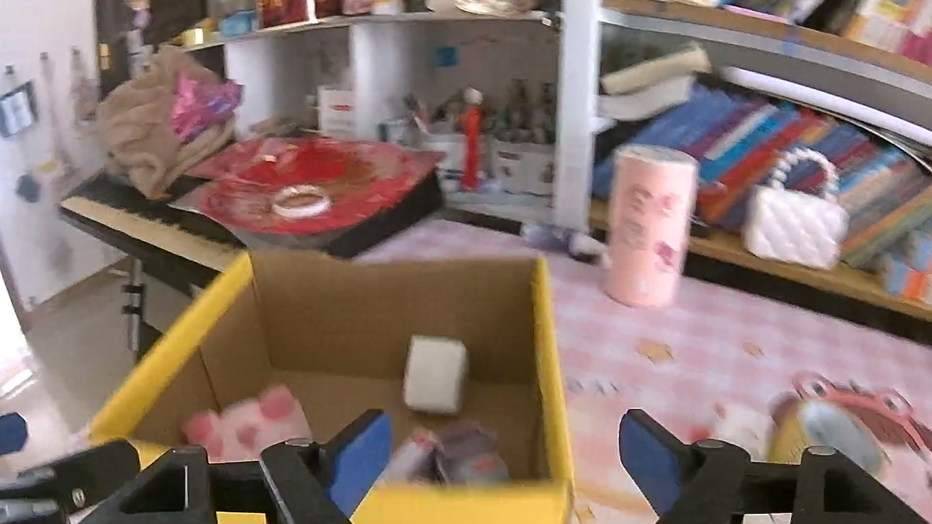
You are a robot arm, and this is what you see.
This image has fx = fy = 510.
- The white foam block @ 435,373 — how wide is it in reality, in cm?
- 4.6 centimeters wide.
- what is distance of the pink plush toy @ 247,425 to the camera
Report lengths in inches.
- It's roughly 10.8 inches from the lens.
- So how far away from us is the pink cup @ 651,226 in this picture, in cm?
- Depth: 50.4 centimeters.
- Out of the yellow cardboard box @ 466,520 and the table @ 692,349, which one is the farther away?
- It's the table.
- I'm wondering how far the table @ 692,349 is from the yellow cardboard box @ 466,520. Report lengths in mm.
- Looks like 353 millimeters.
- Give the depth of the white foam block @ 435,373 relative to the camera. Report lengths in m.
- Approximately 0.377 meters.
